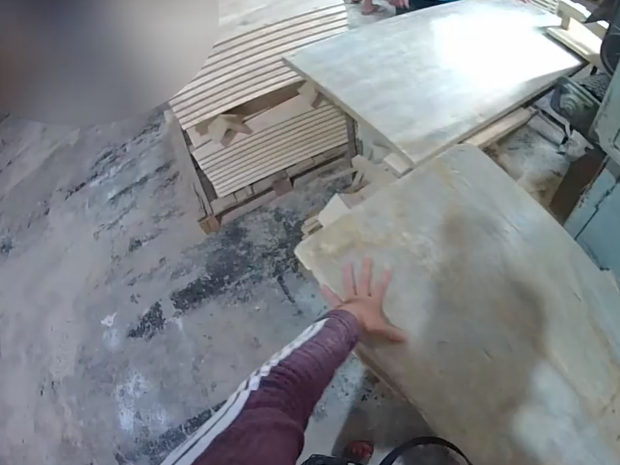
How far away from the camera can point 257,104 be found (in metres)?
1.43

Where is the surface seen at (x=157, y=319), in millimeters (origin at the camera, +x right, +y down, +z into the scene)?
(-713, 390, 1558)

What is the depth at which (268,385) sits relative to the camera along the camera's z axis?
12.77 inches

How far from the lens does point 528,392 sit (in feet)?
1.60

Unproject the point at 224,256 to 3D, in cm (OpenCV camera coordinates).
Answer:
(-40.2, 10.9, 168.3)

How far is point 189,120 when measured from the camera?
127.8cm

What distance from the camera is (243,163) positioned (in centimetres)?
155.4

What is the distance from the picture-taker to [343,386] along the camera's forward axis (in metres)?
1.27

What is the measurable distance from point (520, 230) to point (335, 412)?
93.7 centimetres

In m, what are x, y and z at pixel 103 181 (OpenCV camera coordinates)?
(-1.381, -0.361, 2.160)

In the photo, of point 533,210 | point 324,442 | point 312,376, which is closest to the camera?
point 312,376

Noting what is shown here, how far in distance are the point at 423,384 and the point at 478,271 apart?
0.765ft

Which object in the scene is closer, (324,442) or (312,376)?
(312,376)

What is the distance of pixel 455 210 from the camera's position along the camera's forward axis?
0.69m

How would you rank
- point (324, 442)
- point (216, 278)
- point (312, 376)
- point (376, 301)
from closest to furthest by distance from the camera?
point (312, 376) < point (376, 301) < point (324, 442) < point (216, 278)

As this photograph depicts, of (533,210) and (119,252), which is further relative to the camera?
(119,252)

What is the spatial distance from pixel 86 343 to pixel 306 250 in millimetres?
1524

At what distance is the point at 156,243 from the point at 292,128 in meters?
0.90

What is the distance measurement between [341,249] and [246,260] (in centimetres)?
103.2

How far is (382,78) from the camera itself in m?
0.92

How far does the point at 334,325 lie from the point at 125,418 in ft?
4.58

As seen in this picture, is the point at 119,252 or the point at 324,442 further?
the point at 119,252

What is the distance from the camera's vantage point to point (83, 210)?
204.2 centimetres
